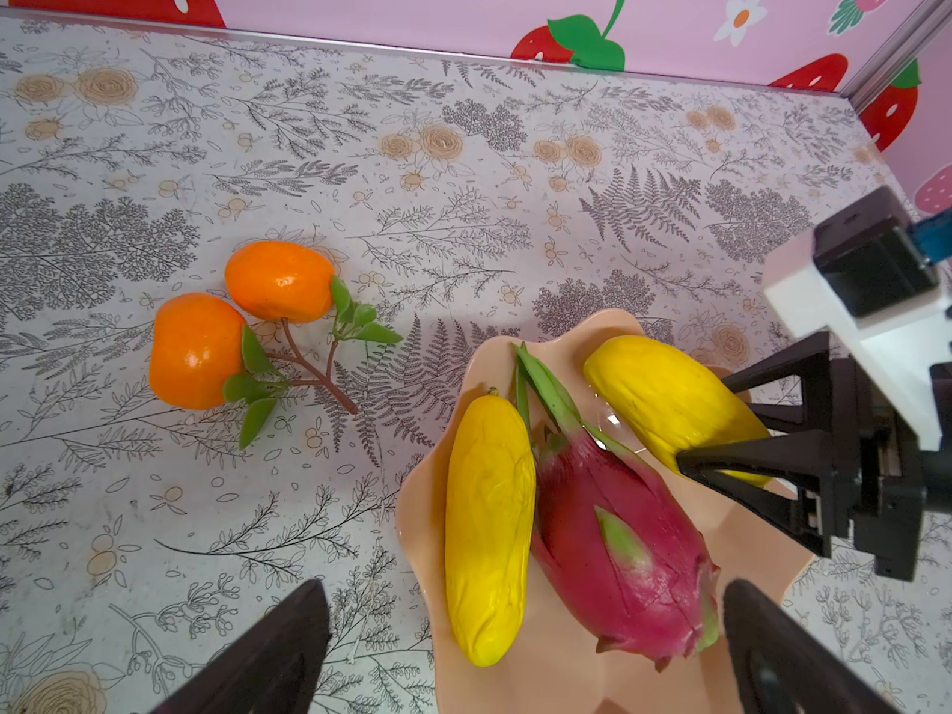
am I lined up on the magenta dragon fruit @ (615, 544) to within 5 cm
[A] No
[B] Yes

[A] No

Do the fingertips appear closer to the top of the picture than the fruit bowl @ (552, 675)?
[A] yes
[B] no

[A] yes

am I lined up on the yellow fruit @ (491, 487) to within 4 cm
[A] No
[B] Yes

[A] No

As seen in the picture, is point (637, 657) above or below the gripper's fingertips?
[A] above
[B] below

[B] below

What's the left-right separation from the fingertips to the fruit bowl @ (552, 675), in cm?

Right: 1.4 cm.

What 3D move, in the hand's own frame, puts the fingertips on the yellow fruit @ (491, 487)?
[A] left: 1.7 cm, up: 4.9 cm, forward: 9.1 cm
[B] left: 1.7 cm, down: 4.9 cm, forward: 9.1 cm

[B] left: 1.7 cm, down: 4.9 cm, forward: 9.1 cm

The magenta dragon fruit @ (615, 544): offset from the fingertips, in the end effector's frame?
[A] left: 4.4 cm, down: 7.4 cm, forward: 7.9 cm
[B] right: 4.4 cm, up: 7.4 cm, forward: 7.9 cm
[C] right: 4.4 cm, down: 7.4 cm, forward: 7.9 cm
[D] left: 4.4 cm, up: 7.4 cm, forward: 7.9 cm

[C] right: 4.4 cm, down: 7.4 cm, forward: 7.9 cm

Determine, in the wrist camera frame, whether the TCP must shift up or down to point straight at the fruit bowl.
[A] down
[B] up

[A] down

